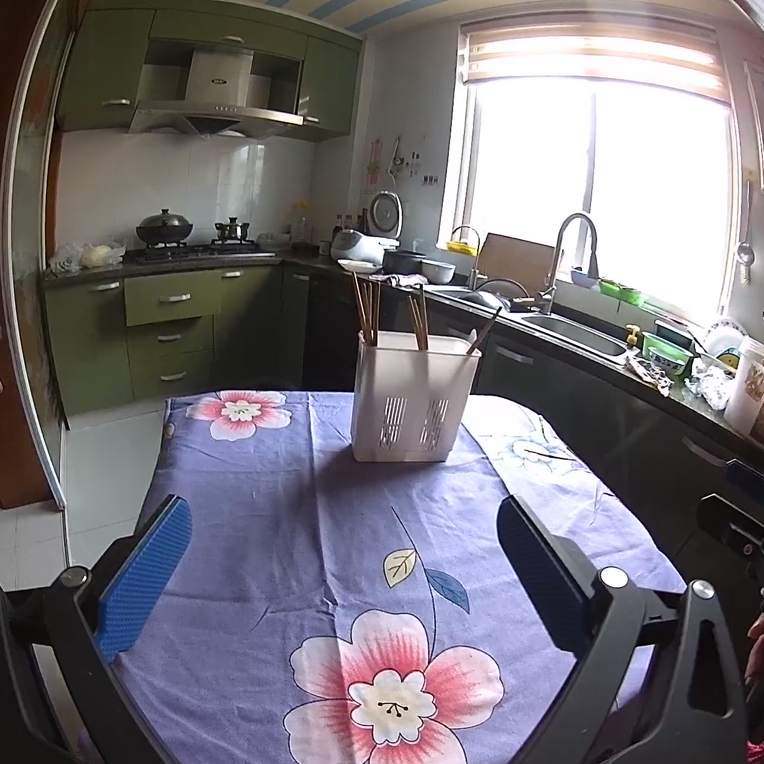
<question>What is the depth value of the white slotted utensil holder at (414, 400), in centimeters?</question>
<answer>I'd estimate 44.0 cm.</answer>
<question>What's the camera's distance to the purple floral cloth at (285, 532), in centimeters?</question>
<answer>The camera is 35.5 cm from the purple floral cloth at (285, 532).</answer>
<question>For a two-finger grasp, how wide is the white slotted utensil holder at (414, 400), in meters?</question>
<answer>That'd be about 0.141 m.</answer>
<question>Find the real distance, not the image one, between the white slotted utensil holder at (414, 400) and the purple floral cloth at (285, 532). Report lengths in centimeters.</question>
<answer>Around 21.2 cm.</answer>
